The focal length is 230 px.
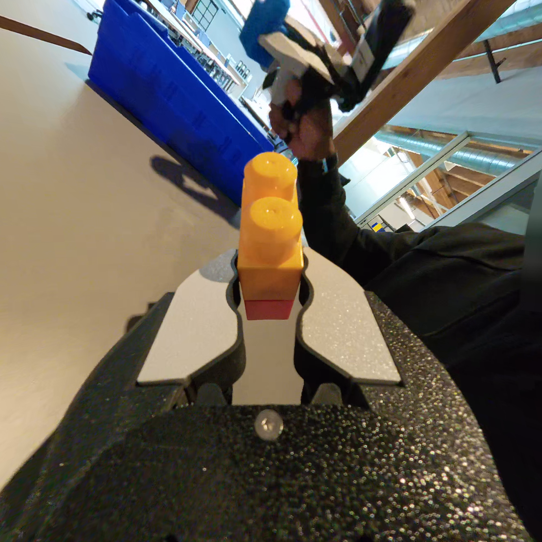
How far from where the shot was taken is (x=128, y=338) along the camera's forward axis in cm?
7.3

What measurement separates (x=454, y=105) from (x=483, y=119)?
71.7cm

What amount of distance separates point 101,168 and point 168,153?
0.487ft

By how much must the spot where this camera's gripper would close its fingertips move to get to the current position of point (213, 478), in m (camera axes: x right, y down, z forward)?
(-0.011, 0.048, -0.101)

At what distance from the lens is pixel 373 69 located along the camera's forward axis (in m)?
0.293

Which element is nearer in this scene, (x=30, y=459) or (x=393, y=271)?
(x=30, y=459)

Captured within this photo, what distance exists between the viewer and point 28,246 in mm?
129

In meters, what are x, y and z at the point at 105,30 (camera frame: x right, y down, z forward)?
(-0.196, -0.285, 0.270)

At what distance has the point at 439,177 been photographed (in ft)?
14.534

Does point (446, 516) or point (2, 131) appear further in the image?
point (2, 131)

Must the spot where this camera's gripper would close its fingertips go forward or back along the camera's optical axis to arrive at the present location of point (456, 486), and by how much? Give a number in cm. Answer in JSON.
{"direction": "back", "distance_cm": 10.1}

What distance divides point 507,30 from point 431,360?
10.243 feet

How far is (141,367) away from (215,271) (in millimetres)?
51

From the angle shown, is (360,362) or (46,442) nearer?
(360,362)

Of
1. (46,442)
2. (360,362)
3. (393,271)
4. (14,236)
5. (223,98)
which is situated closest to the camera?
(360,362)

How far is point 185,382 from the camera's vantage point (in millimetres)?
62

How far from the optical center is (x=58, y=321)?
0.387ft

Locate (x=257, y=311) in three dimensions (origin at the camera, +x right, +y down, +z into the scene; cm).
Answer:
(-0.8, 2.4, 13.7)

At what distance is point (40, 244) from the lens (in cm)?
13.4

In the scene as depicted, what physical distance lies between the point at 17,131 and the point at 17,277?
5.28 inches

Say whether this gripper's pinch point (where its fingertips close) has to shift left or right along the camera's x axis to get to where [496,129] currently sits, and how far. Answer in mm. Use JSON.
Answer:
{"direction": "right", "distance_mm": 2237}

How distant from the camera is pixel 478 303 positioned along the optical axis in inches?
11.64

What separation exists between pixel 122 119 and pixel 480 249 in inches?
21.31

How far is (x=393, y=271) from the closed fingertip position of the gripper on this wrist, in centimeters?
33.6

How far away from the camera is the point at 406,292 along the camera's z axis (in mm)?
365

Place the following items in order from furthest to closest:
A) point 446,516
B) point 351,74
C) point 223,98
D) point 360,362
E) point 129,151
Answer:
point 223,98
point 351,74
point 129,151
point 360,362
point 446,516

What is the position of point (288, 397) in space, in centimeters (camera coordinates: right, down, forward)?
(1.6, 11.6, 20.7)
